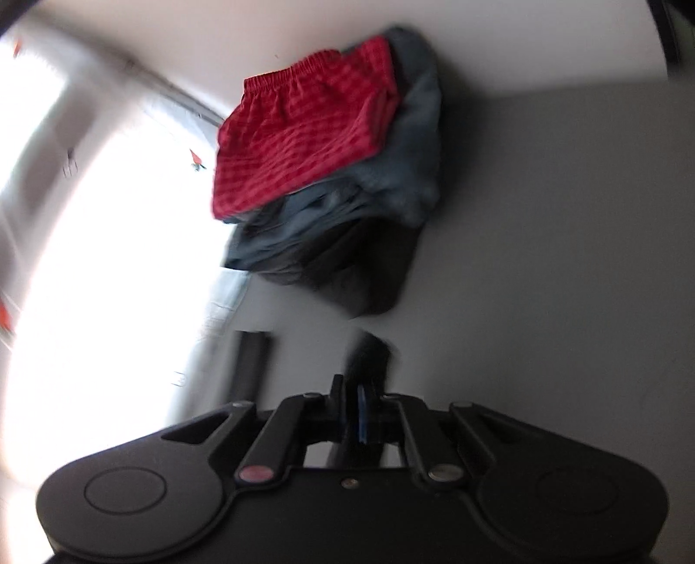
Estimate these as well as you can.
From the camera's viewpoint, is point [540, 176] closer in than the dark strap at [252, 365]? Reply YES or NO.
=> YES.
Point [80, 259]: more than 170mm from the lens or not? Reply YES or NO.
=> YES.
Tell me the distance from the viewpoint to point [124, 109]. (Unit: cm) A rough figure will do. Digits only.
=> 40
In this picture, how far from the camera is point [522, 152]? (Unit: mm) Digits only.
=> 256
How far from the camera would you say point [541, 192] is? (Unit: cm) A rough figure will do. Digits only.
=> 23
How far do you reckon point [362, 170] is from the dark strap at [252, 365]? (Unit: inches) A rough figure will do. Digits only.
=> 11
